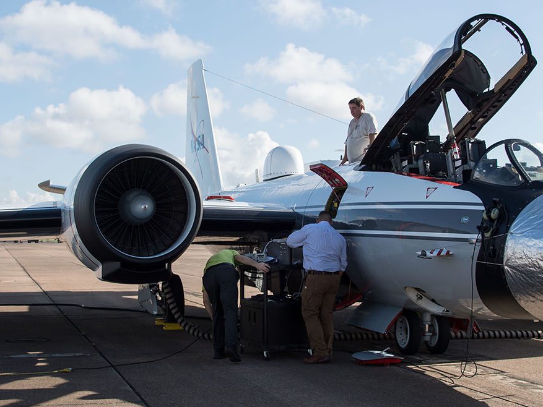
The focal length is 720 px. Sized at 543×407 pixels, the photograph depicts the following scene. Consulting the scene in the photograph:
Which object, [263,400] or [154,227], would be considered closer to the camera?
[263,400]

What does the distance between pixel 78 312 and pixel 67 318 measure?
1160 mm

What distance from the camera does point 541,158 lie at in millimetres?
7332

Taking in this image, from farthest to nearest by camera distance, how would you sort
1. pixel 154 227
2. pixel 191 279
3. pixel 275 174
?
1. pixel 191 279
2. pixel 275 174
3. pixel 154 227

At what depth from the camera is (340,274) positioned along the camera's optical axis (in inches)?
329

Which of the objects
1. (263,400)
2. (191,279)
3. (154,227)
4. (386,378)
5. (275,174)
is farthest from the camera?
(191,279)

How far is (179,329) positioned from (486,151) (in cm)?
581

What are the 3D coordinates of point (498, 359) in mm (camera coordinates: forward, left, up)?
(8870, -2766, -1899)

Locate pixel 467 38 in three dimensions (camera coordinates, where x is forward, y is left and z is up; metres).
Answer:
(8.35, -2.25, 1.91)

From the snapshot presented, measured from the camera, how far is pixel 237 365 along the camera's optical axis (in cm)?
809

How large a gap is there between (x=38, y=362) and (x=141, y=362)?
1.17 metres

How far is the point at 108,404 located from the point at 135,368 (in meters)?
1.68

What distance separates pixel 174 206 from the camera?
9.05 m

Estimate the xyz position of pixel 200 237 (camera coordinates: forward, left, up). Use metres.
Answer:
(11.76, 1.17, -0.56)

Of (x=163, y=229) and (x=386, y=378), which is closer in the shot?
(x=386, y=378)

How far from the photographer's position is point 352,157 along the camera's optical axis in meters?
10.4

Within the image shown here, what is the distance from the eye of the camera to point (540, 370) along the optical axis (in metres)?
8.16

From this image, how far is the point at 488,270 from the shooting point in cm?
676

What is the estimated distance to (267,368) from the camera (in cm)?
795

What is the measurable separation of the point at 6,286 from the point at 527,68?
16.2m

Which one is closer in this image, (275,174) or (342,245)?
(342,245)

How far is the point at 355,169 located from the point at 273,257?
1645 mm

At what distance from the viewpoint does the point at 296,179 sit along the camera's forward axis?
1188cm
